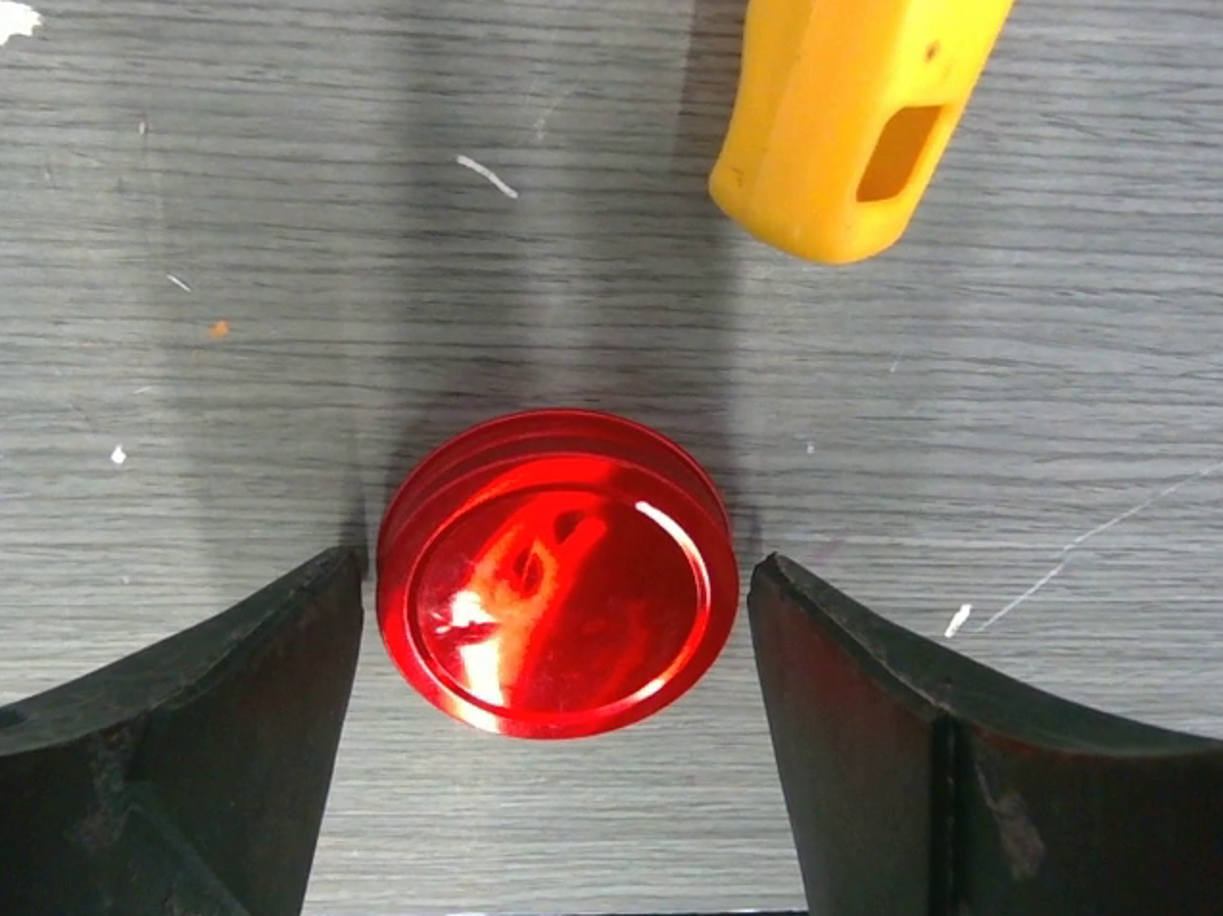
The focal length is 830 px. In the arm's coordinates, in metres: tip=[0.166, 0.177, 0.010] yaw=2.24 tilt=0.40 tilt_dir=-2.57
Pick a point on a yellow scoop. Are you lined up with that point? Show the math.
Yellow scoop: pixel (851, 118)
Spot straight below the gripper: (552, 572)
Gap right in the image ~ 0.032 m
Gap up in the image ~ 0.078 m
Image right, in the arm's axes = (cos(yaw), sin(yaw)) = (cos(2.24), sin(2.24)) = (-0.620, 0.784)
Image up, in the arm's axes = (-sin(yaw), cos(yaw)) = (-0.784, -0.620)
Move = gap right * image right + gap up * image up = 0.032 * (-0.620, 0.784) + 0.078 * (-0.784, -0.620) = (-0.081, -0.023) m
Target = tip + move = (0.166, 0.177) + (-0.081, -0.023) = (0.085, 0.154) m
Distance to move = sqrt((-0.081)**2 + (-0.023)**2) = 0.084 m
Lined up (within 0.02 m)? 0.084 >= 0.02, so no
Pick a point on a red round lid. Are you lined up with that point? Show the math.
Red round lid: pixel (557, 573)
Spot straight below the gripper: (552, 572)
Gap right in the image ~ 0.000 m
Gap up in the image ~ 0.009 m
Image right, in the arm's axes = (cos(yaw), sin(yaw)) = (cos(2.24), sin(2.24)) = (-0.620, 0.784)
Image up, in the arm's axes = (-sin(yaw), cos(yaw)) = (-0.784, -0.620)
Move = gap right * image right + gap up * image up = 0.000 * (-0.620, 0.784) + 0.009 * (-0.784, -0.620) = (-0.007, -0.006) m
Target = tip + move = (0.166, 0.177) + (-0.007, -0.006) = (0.159, 0.171) m
Distance to move = sqrt((-0.007)**2 + (-0.006)**2) = 0.009 m
Lined up (within 0.02 m)? 0.009 < 0.02, so yes
